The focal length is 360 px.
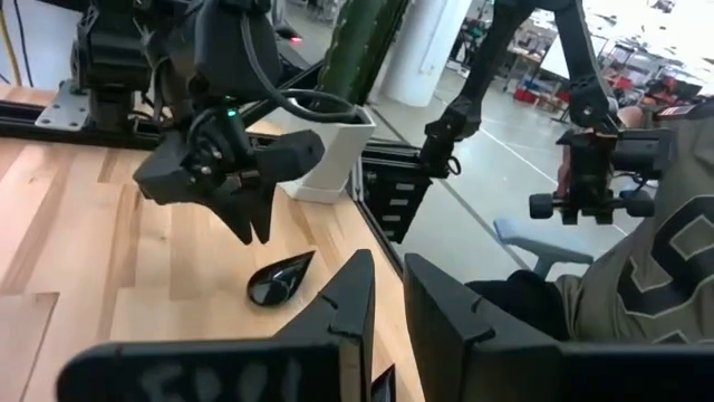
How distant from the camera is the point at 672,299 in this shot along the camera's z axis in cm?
55.1

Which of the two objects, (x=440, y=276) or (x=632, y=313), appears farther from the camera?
(x=632, y=313)

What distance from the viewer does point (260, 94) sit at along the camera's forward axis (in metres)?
0.27

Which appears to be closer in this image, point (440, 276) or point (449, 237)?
point (440, 276)

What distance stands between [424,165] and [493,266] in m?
1.56

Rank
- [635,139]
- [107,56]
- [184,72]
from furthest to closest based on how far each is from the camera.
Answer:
[635,139]
[107,56]
[184,72]

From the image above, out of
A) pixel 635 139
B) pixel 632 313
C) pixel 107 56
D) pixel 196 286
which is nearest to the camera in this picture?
pixel 196 286

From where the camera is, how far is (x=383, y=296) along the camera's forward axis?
17.56 inches

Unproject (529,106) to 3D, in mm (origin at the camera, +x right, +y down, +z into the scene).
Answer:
(2762, -1594, 5869)

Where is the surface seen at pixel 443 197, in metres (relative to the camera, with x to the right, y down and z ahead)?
(0.623, -0.054, 2.711)

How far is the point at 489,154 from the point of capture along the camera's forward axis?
3932mm

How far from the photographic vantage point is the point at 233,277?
15.68 inches

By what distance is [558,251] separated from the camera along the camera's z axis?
2.831 ft

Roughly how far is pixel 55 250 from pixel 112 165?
0.565 ft

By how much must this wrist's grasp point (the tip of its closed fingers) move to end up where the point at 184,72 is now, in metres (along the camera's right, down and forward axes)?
(-0.145, -0.121, 0.167)

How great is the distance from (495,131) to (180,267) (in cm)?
500.1

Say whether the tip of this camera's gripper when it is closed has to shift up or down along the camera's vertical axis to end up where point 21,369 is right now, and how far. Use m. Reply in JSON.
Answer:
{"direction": "down", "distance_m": 0.102}

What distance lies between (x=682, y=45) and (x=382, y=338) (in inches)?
218.95

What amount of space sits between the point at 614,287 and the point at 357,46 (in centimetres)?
63.7

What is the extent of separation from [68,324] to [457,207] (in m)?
2.53

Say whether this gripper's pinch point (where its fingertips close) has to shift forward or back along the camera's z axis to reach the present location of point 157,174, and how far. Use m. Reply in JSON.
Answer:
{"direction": "forward", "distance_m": 0.165}

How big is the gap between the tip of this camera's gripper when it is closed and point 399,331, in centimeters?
32.4

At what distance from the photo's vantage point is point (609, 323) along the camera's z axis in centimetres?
65.3

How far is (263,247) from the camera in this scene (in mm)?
452

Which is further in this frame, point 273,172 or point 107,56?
point 107,56

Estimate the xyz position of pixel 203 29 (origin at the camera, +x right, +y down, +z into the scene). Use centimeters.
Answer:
(-10.5, -11.7, 24.0)

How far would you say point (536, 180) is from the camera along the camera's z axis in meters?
3.71
